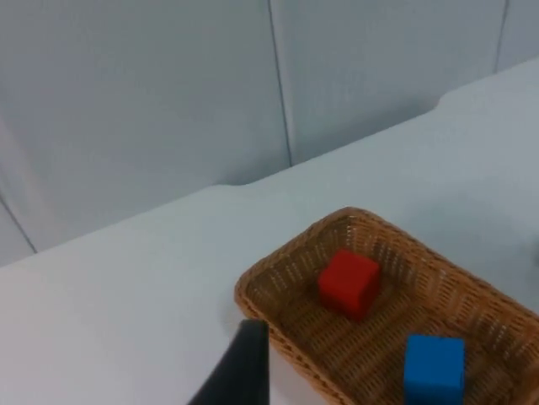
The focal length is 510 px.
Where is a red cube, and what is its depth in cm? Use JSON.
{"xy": [349, 284], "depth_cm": 54.3}
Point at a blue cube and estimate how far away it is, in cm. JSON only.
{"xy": [434, 359], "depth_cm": 9.5}
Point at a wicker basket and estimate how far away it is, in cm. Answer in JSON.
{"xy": [352, 362], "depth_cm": 53.4}
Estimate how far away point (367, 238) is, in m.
0.621
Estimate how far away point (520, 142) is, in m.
0.775
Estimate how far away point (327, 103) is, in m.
0.797
